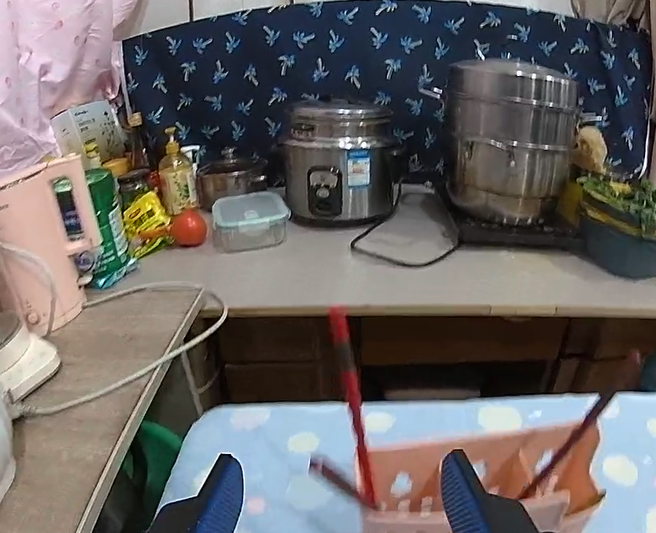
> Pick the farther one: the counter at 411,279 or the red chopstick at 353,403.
The counter
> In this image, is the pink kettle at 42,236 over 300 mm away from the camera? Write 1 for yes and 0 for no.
1
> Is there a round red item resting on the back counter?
Yes, a round red item is resting on the back counter.
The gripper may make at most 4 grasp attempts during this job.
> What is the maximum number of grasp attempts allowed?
4 attempts
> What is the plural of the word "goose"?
Geese
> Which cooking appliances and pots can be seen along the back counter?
Rice cooker, tall steamer pot, small lidded pot
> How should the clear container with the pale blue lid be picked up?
Gently, by its sides, keeping it level
